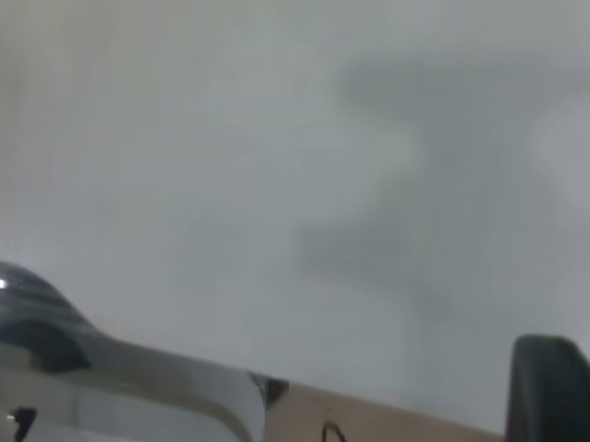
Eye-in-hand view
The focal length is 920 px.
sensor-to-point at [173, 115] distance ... 449mm
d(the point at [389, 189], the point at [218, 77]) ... 100mm
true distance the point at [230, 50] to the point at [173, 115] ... 42mm
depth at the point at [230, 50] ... 444mm
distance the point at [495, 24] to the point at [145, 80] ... 172mm
